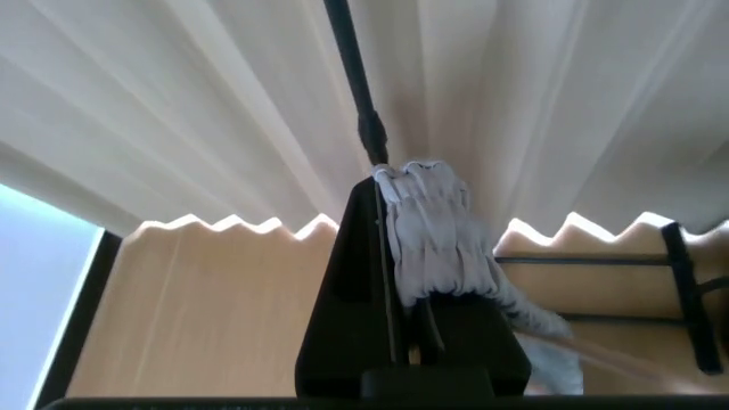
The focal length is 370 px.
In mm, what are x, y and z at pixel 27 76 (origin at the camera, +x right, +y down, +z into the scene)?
(-664, -249, 728)

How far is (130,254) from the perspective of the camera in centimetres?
157.6

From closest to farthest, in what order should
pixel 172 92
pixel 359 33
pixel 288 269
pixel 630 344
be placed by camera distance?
pixel 359 33, pixel 172 92, pixel 630 344, pixel 288 269

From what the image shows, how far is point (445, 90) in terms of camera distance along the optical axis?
0.71 m

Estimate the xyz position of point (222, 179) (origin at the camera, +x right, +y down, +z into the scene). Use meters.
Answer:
(-0.405, -0.070, 1.062)

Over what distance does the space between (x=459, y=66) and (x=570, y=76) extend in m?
0.18

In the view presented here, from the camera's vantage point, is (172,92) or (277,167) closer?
(172,92)

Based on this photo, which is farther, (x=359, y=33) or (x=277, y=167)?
(x=277, y=167)

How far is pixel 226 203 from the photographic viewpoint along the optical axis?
1.25 m

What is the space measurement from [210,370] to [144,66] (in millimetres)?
1050

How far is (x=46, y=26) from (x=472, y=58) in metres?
0.71

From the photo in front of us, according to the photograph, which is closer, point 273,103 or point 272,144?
point 273,103

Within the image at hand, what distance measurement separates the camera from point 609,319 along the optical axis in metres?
1.05

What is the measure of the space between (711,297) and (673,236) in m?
0.18

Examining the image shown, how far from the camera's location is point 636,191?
35.54 inches

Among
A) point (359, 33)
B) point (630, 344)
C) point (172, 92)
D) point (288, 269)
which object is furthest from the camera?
point (288, 269)

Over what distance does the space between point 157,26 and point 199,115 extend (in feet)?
0.71

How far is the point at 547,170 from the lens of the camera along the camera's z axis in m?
0.86

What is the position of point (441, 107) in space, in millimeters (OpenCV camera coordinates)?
(154, -194, 753)

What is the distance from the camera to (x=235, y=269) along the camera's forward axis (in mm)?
1423

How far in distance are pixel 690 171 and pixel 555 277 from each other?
45.9cm

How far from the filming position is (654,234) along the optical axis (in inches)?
43.78

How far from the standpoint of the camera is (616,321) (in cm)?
104.6
